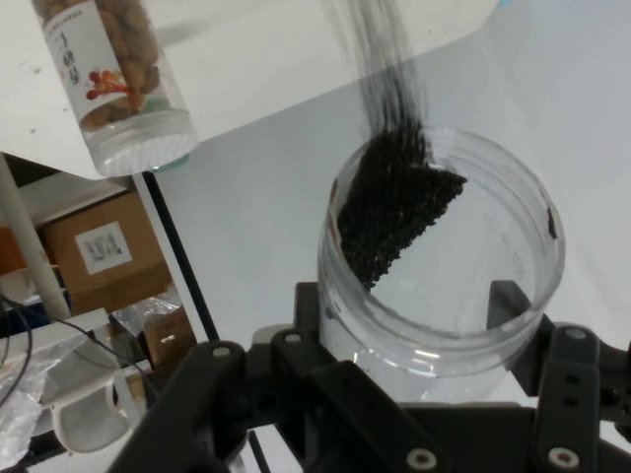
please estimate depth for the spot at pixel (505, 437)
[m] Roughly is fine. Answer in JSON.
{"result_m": 0.11}
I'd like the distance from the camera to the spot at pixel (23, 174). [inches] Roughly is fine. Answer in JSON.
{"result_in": 52}
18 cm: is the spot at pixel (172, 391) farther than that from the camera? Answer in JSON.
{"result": false}
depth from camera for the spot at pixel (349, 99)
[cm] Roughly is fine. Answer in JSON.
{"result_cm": 99}
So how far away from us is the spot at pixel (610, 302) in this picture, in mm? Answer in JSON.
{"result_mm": 1006}
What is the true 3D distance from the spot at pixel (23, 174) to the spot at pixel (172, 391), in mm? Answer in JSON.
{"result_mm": 1367}
